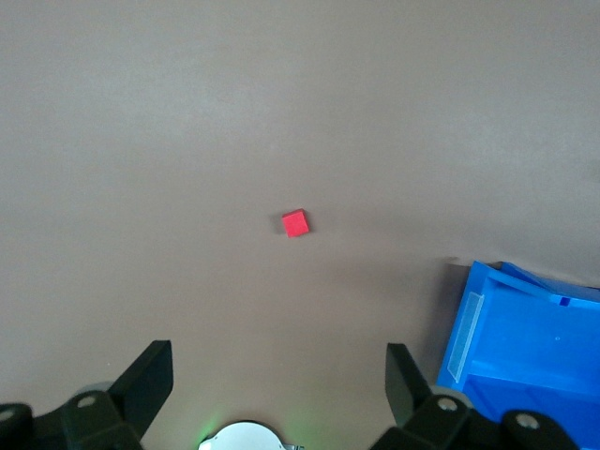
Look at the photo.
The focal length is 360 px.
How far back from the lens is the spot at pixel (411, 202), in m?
Approximately 0.600m.

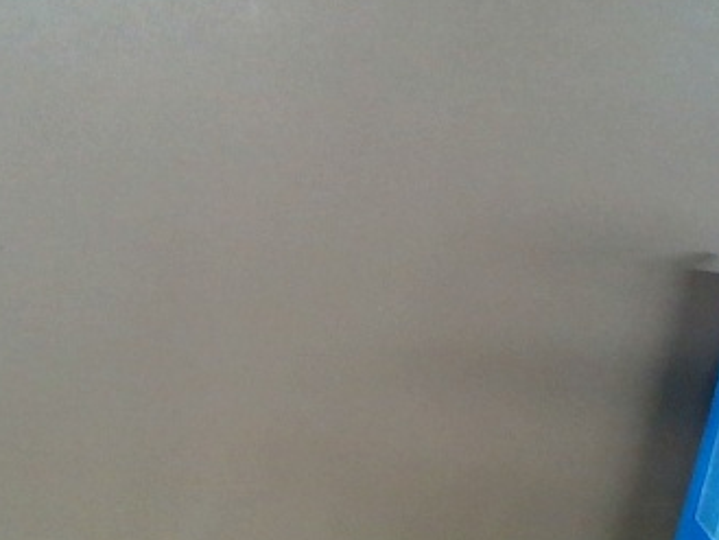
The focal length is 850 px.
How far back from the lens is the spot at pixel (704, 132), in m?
Approximately 0.586m.

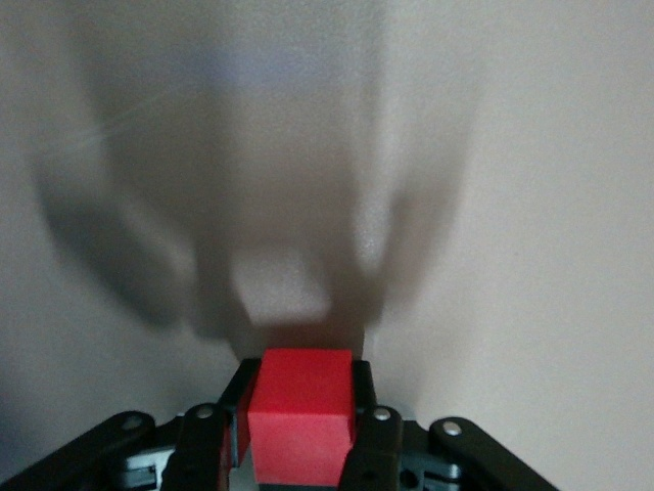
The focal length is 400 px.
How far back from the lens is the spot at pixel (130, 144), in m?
Approximately 0.128m.

